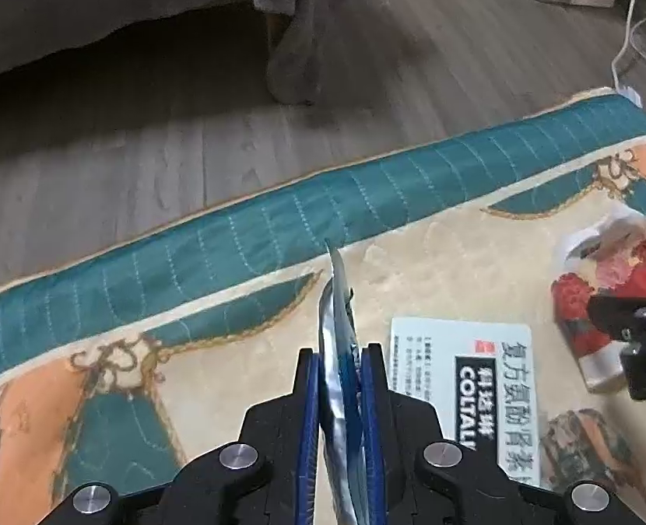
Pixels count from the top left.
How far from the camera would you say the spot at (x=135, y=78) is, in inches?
That's 28.3 inches.
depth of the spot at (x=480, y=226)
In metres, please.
Looks like 0.264 metres.
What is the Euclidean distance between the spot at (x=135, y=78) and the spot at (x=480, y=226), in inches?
I get 26.6 inches.
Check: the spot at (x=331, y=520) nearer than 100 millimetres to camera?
no
